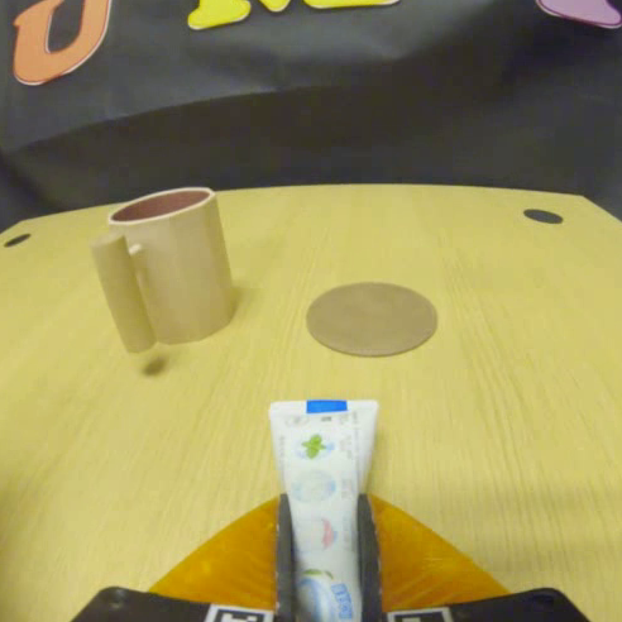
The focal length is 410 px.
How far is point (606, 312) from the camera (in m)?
0.27
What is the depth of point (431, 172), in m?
0.55
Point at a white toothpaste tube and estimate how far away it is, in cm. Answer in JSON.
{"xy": [323, 465], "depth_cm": 14.5}
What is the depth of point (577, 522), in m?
0.14
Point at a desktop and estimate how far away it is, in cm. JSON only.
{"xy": [597, 407], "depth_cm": 19.1}
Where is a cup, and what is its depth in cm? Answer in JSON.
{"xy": [170, 268], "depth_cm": 23.1}
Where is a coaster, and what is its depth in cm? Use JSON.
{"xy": [372, 319], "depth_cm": 27.4}
